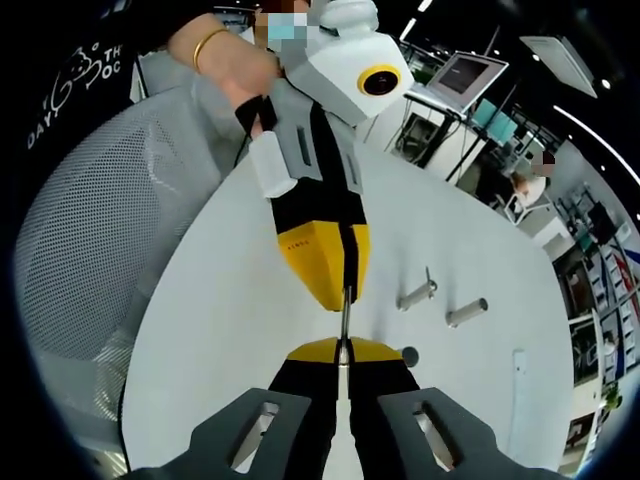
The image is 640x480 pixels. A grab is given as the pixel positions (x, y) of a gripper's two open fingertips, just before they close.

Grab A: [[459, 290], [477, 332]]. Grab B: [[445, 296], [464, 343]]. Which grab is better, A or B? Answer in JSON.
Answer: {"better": "A", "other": "misses"}

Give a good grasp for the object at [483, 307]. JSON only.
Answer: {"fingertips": [[463, 301], [471, 323]]}

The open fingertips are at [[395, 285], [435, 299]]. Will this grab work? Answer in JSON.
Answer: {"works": true}

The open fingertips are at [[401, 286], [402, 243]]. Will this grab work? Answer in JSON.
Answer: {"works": false, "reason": "misses"}

